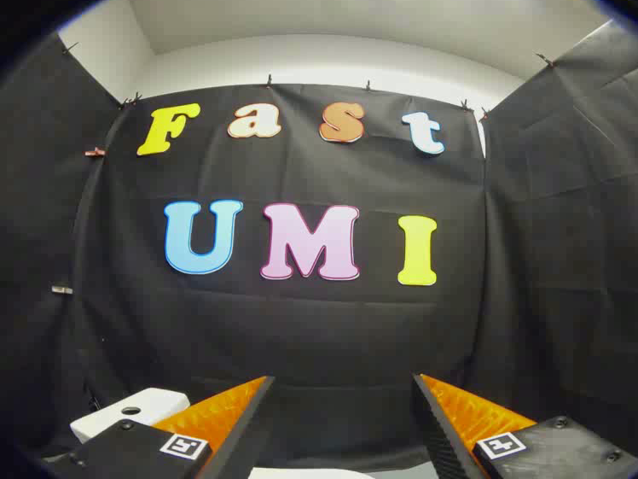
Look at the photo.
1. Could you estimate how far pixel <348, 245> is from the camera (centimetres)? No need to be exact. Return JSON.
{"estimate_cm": 103}
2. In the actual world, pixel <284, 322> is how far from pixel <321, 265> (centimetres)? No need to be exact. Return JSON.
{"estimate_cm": 27}
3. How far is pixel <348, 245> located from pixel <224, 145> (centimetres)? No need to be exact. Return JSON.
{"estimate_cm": 74}
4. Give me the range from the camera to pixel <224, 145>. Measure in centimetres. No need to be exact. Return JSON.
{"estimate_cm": 111}
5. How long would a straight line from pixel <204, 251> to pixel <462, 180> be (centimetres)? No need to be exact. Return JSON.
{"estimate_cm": 116}
